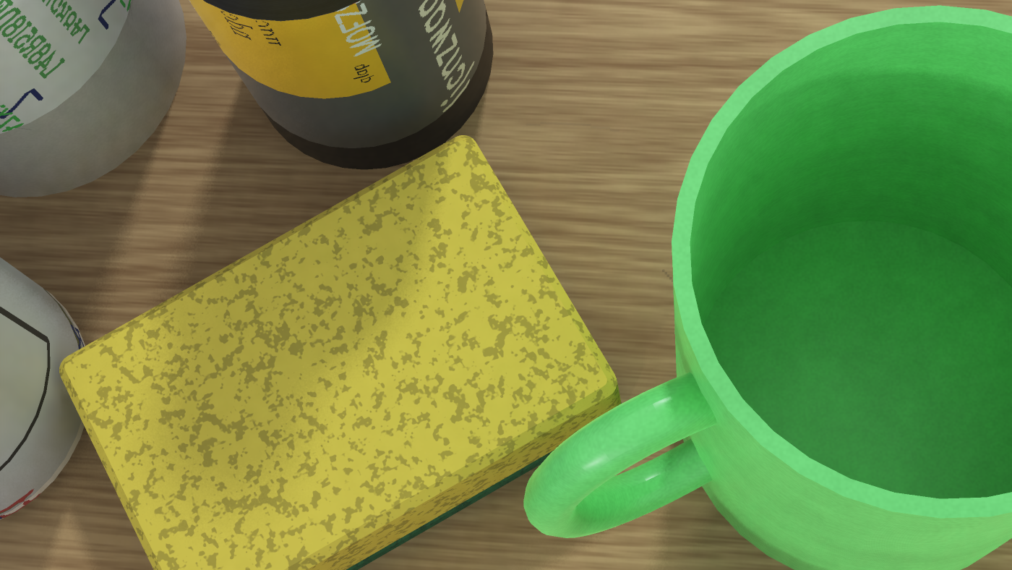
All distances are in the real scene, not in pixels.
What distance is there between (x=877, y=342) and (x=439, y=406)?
101 mm

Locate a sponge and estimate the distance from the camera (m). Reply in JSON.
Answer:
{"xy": [343, 380], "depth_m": 0.354}

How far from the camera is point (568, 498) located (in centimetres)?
28.8

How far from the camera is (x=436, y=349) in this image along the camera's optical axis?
353 millimetres

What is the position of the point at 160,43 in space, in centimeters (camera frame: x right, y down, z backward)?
(-8.3, -5.8, -39.5)

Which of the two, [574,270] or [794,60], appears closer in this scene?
[794,60]

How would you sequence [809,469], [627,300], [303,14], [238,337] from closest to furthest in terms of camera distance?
[809,469] → [303,14] → [238,337] → [627,300]

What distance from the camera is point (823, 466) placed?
0.846 feet

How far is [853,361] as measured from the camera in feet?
1.22

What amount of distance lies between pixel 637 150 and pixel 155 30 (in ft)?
0.39

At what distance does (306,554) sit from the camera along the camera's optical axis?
13.55 inches

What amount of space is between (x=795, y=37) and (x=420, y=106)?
94mm

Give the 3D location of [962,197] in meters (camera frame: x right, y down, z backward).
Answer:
(0.097, -0.018, -0.349)

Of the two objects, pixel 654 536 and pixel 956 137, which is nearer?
pixel 956 137

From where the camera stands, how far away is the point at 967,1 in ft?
1.30

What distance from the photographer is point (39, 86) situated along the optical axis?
1.175ft

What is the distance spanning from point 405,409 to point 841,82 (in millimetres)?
116

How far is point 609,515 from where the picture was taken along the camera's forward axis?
333 millimetres
